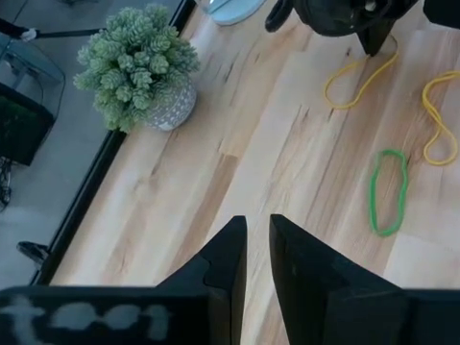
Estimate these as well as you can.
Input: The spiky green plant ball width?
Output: The width across the spiky green plant ball works out to 11.7 cm.
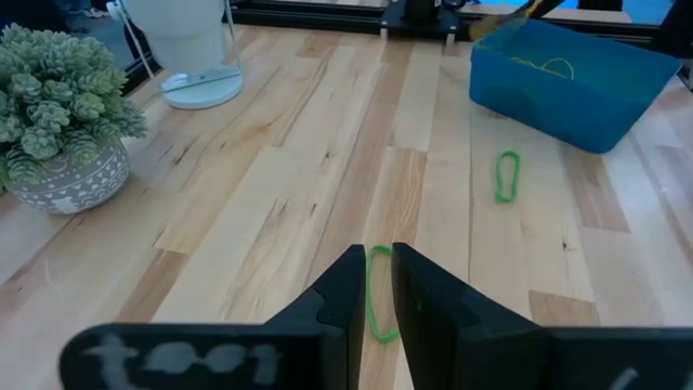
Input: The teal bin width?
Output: The width across the teal bin works out to 17.4 cm.
